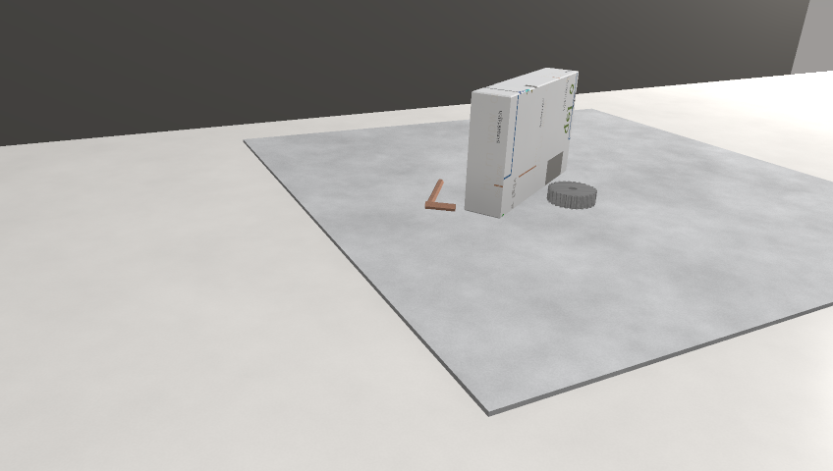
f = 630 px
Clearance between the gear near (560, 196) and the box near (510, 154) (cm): 1.0 cm
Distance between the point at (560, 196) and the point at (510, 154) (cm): 6.0 cm
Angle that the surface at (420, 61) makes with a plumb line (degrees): 0 deg
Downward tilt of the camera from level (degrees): 23 deg
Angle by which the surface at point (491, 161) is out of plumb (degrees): 0 deg
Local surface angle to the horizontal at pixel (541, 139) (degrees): 90 deg
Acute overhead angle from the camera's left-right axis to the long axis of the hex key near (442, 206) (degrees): 79 deg
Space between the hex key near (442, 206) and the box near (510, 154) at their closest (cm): 0.6 cm
